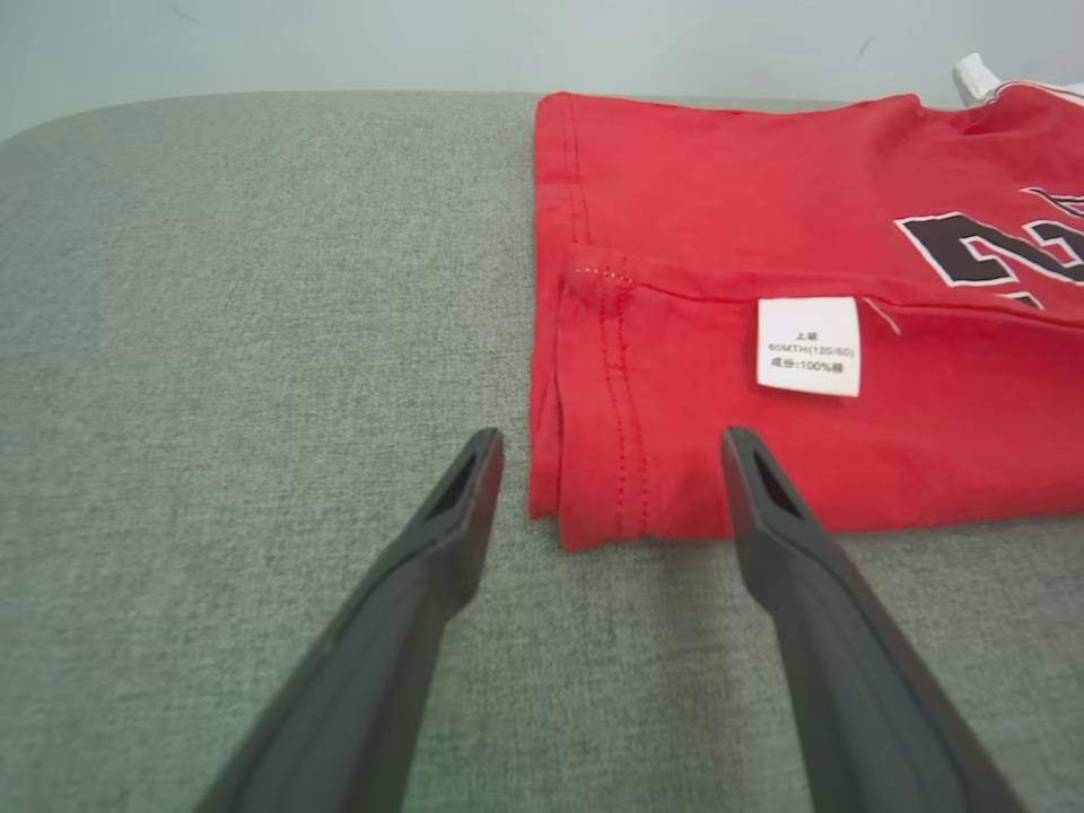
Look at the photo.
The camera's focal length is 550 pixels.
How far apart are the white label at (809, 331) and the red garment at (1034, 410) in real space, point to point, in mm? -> 65
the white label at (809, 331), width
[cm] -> 2.5
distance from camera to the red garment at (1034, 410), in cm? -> 14.2
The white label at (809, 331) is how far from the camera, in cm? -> 14.1
